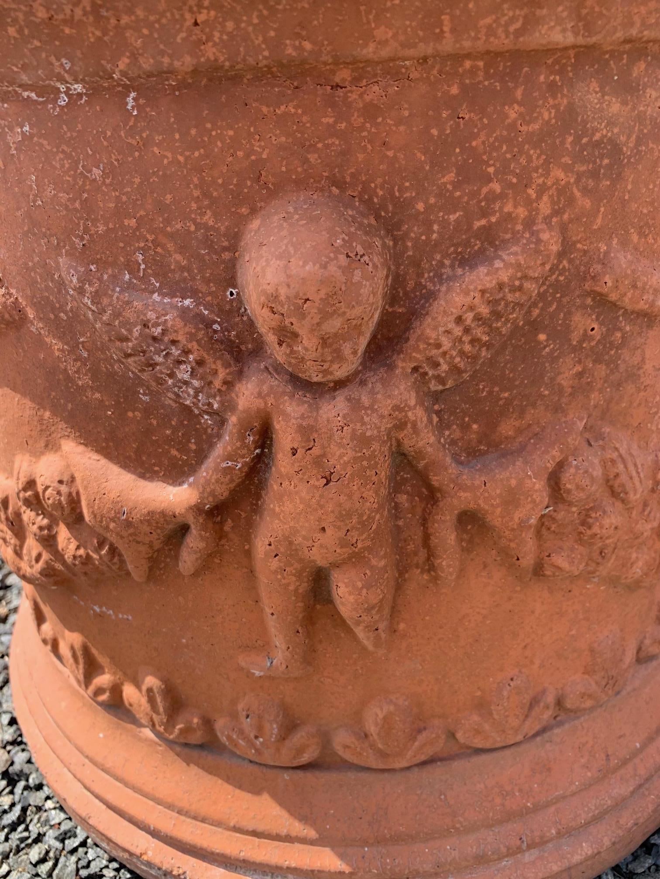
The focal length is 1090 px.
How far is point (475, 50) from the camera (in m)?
0.507
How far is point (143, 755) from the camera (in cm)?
76.2
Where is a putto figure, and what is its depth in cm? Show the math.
Pixel: (333, 420)
Edge pixels: (192, 571), (533, 230)
Size in the image = √((533 - 192)² + (571 - 230)²) = 482 px
Physical size ≈ 25.0 cm
Distance from the camera = focal length · physical size / size in the image = 1090 · 25.0 / 482 = 56.5 cm
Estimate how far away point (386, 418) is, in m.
0.558
